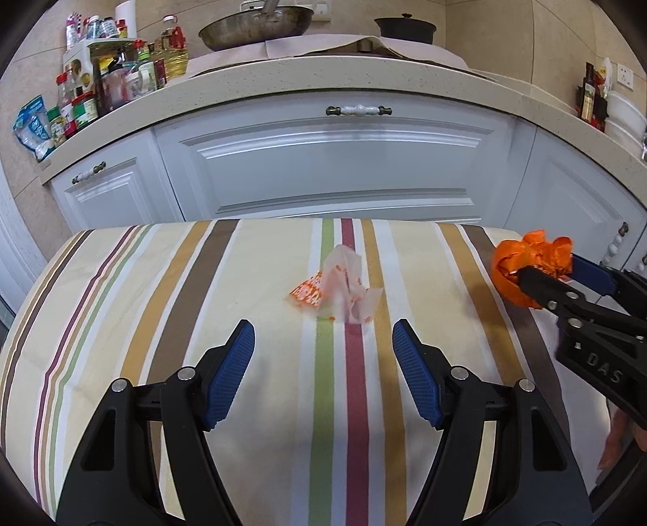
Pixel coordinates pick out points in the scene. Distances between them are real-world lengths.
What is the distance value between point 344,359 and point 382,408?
0.136 ft

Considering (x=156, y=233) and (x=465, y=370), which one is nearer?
(x=465, y=370)

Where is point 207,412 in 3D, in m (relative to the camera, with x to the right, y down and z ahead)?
(-0.036, 0.047, 0.061)

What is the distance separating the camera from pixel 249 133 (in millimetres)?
397

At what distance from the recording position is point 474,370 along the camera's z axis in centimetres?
13.7

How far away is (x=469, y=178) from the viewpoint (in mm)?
513

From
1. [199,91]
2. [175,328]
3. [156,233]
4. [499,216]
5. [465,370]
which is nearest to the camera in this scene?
[465,370]

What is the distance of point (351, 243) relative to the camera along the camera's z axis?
237 millimetres

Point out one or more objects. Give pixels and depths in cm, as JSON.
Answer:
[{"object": "counter", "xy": [324, 77], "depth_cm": 32.8}, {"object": "bag", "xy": [507, 266], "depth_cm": 12.4}]

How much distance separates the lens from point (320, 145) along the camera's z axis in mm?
428

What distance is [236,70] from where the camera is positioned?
0.296m

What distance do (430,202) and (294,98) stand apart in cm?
38.8

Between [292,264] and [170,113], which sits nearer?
[292,264]

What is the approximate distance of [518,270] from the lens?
0.121 m

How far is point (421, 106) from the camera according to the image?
38.3cm

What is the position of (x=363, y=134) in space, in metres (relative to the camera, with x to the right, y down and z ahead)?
(0.072, -0.239, 0.423)

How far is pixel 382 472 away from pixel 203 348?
145 millimetres

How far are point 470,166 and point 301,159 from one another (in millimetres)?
395
